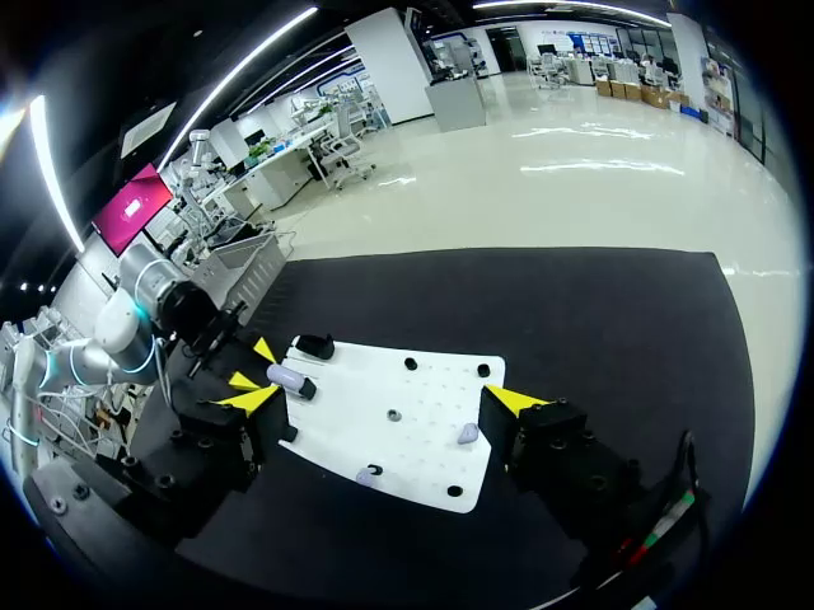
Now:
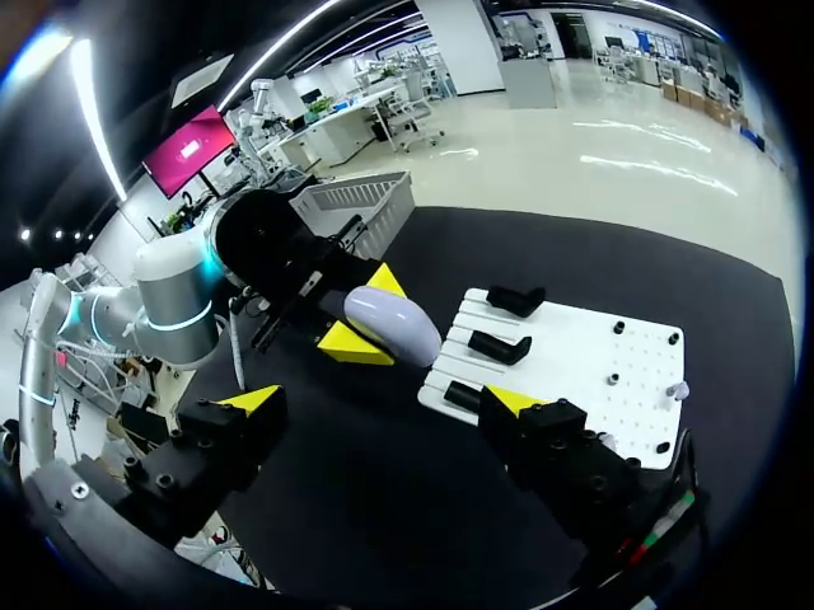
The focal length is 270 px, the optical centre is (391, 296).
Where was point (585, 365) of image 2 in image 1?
[371, 401]
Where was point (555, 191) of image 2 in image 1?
[479, 210]
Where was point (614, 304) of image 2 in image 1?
[419, 338]
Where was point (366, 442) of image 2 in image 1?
hidden
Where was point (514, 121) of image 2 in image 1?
[444, 144]
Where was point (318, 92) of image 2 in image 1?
[261, 132]
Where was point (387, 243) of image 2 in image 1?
[258, 299]
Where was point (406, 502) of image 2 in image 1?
[247, 504]
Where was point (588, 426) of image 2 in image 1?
[366, 458]
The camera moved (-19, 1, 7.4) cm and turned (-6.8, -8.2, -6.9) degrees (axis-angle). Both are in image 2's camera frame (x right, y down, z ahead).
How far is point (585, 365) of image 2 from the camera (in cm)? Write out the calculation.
Match in image 1: (371, 401)
Lens distortion: too large to triangulate
Depth by eye ≈ 21.4 cm
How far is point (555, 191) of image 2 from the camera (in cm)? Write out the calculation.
Match in image 1: (479, 210)
Lens distortion: too large to triangulate
Depth by eye ≈ 152.2 cm
